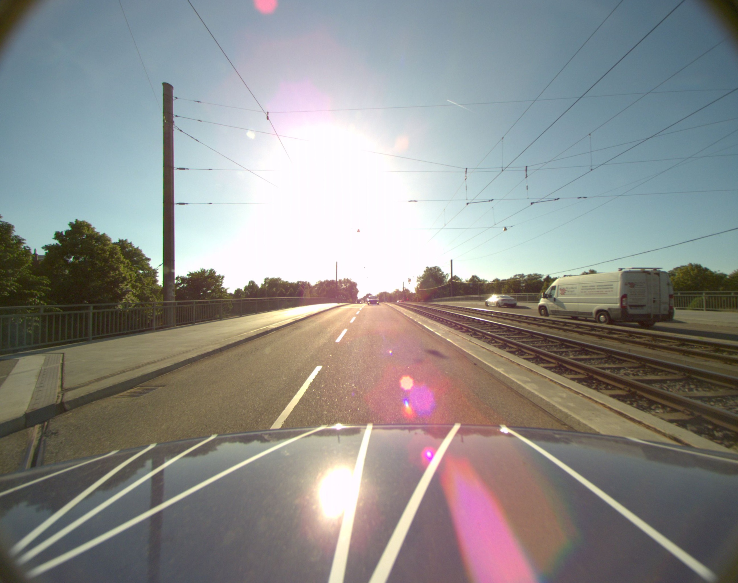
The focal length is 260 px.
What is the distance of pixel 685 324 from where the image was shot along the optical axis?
9.51 m

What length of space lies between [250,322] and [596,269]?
98278mm

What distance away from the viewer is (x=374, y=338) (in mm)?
9597

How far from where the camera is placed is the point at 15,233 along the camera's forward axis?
73.0 ft

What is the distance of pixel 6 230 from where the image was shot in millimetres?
21765

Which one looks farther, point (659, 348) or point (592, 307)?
point (592, 307)

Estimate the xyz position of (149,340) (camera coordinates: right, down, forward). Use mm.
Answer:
(-7988, 1647, 9357)

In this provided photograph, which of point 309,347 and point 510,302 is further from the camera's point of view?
point 510,302

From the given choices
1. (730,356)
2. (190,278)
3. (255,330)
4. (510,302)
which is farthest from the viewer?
(190,278)

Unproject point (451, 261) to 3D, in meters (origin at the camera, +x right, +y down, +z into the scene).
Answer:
(21.53, -8.77, 69.20)

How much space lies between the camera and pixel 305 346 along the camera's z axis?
8712mm

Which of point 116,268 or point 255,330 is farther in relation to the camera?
point 116,268

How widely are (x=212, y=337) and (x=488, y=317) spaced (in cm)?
1355

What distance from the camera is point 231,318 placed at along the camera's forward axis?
16.9 meters

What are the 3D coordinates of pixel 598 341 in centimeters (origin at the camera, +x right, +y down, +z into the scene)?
(659, 136, 748)

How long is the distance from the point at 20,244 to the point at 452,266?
6997 cm

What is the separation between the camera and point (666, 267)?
9830 mm

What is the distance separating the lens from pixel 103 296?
98.3 ft

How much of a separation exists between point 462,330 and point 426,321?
3.24m

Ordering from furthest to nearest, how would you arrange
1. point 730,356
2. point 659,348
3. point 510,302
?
point 510,302, point 659,348, point 730,356

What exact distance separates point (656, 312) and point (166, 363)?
1573 centimetres

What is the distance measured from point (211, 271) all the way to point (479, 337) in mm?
54822

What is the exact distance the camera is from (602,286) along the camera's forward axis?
1169 centimetres
